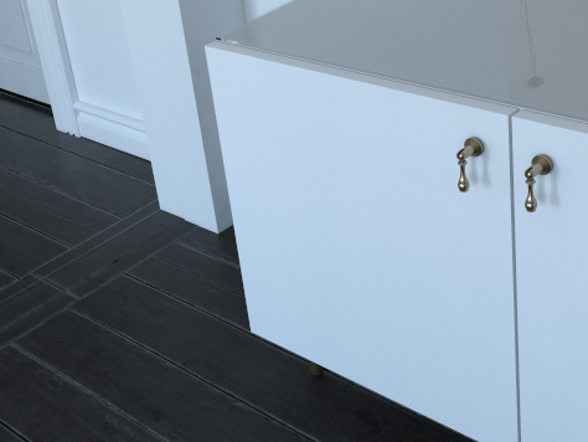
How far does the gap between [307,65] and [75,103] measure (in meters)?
1.72

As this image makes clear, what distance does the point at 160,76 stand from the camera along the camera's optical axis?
2.63 m

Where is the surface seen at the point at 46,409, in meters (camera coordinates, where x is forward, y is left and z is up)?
(2.23, 0.51, -0.39)

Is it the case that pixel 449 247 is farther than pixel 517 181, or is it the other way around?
pixel 449 247

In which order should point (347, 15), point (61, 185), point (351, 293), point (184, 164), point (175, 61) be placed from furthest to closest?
point (347, 15) → point (61, 185) → point (184, 164) → point (175, 61) → point (351, 293)

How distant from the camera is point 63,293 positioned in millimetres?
2600

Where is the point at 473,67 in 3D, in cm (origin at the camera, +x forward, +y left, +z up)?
(787, -125, 109)

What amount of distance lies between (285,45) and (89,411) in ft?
16.4

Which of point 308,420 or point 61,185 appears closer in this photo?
point 308,420

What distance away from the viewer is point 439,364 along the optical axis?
6.03 feet

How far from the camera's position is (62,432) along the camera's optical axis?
2.16 metres

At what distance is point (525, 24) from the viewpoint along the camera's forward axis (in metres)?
7.81

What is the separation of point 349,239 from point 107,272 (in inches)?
38.7

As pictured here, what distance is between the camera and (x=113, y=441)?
6.98 feet

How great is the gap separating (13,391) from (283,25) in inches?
190

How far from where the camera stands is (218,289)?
2.55m

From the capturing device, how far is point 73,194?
9.99 ft

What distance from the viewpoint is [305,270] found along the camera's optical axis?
6.47ft

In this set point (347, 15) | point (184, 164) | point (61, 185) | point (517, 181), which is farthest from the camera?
point (347, 15)

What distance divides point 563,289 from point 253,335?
3.08 ft

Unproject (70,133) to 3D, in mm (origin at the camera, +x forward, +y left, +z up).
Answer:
(3396, 707, 276)

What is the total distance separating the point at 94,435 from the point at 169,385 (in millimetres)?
194

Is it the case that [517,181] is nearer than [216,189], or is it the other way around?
[517,181]
